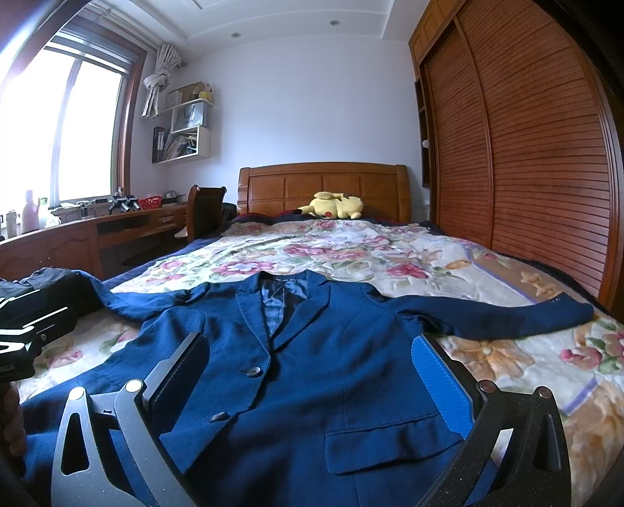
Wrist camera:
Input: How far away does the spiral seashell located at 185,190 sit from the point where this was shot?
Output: Not in this picture.
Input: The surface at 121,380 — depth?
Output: 194 mm.
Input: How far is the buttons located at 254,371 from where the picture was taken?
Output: 253 mm.
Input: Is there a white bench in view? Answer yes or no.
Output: No.
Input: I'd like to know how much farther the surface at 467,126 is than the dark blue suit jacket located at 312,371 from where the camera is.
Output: 616 mm.
